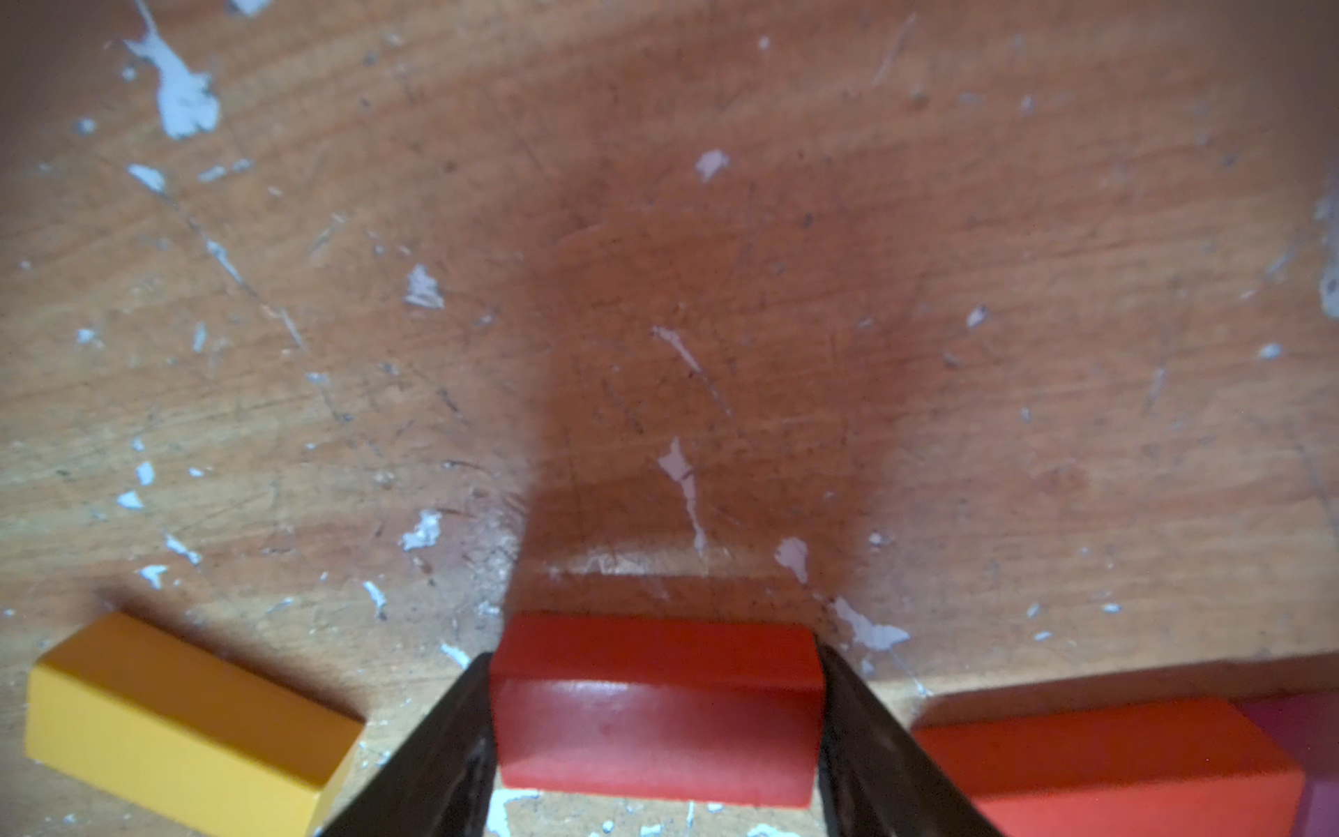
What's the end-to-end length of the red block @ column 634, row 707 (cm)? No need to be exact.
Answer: The real-world length of the red block @ column 634, row 707 comes to approximately 6 cm.
